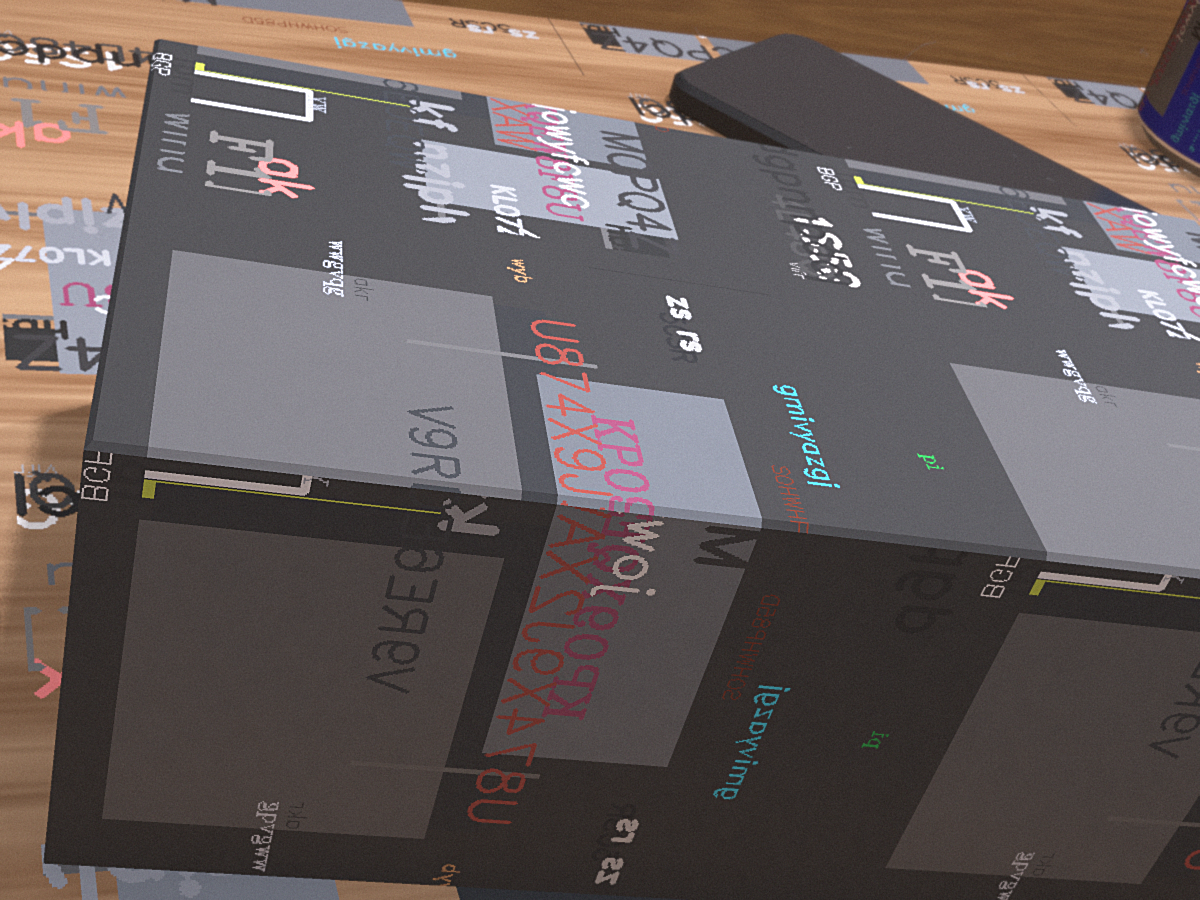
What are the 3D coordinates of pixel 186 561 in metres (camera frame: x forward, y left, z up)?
(0.188, 0.045, -0.012)

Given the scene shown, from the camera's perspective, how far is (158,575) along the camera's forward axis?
189 mm

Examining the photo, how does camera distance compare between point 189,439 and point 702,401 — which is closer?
point 189,439

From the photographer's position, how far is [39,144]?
1.169 feet

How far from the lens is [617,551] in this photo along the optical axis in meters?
0.196

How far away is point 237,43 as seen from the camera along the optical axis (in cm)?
41.8

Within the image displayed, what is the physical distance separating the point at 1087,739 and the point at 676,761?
0.181ft

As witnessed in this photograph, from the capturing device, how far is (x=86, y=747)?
204 millimetres

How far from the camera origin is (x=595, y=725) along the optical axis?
8.38 inches

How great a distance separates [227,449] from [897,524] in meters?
0.078

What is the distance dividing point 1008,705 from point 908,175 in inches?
4.01

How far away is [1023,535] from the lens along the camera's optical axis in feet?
0.681

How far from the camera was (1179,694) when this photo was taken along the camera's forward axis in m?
0.224

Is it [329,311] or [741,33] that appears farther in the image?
[741,33]

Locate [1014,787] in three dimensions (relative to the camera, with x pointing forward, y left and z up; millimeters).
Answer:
(231, -56, -45)

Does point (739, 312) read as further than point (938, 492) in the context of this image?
Yes

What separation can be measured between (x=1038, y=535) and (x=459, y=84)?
0.261 metres
